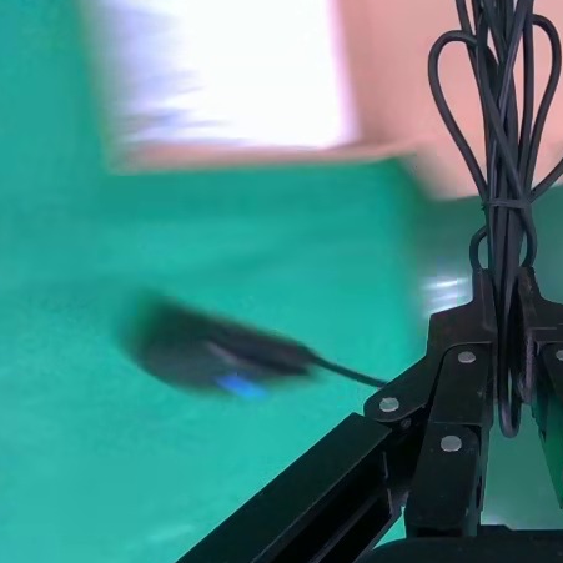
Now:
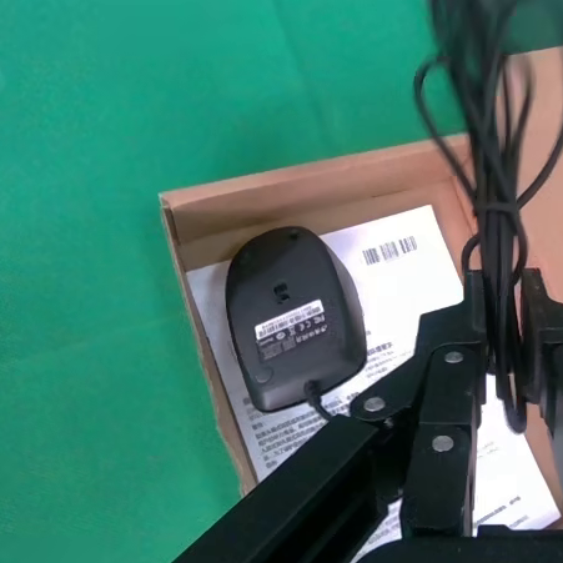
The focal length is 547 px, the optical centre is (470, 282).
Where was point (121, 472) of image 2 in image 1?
out of view
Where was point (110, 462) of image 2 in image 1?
out of view
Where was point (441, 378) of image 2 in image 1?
on the gripper
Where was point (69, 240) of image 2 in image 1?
out of view
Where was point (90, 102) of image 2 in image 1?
out of view
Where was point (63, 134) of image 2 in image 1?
out of view
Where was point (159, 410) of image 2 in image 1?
out of view
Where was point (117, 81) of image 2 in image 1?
out of view
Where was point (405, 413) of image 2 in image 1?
on the gripper
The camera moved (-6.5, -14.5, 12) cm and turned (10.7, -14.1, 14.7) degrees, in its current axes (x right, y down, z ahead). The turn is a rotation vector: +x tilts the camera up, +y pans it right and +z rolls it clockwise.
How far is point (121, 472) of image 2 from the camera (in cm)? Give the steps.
Match in image 1: out of view, so can't triangulate
Estimated depth ≈ 25.2 cm
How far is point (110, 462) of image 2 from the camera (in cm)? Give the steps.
Match in image 1: out of view, so can't triangulate
Estimated depth ≈ 25.1 cm
